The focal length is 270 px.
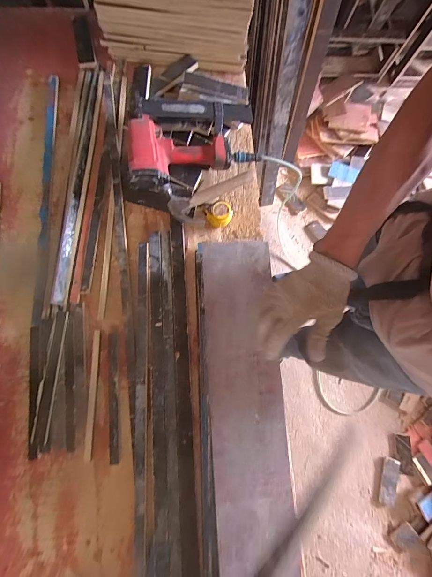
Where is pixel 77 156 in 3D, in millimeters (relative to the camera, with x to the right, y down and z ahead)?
(-365, -346, 723)

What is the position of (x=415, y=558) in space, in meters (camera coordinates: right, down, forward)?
(0.862, 1.163, 1.183)

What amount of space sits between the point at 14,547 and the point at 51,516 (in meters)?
0.088

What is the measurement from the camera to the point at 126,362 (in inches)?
25.41

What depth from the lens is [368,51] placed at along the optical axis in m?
1.661

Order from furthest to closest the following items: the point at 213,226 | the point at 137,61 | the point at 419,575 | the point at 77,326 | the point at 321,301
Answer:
the point at 419,575 → the point at 137,61 → the point at 213,226 → the point at 77,326 → the point at 321,301

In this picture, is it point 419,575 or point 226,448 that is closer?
point 226,448

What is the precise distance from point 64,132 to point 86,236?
315mm

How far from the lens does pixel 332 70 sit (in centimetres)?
166.4

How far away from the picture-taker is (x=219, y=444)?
1.832ft

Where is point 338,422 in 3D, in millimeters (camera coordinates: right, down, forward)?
(580, 636, 1299)

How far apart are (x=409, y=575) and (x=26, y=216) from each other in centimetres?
201.0

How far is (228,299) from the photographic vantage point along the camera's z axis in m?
0.606

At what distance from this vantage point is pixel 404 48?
153.2cm

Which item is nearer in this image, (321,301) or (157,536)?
(321,301)

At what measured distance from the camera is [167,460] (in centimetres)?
61.1

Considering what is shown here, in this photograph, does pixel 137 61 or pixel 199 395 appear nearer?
pixel 199 395

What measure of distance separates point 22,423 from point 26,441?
4.1 cm

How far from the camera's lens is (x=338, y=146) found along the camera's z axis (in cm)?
151.6

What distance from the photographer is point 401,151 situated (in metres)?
0.331

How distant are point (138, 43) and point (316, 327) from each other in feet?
2.956

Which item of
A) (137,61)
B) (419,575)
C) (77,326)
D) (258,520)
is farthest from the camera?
(419,575)

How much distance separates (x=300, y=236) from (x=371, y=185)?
1.172 metres
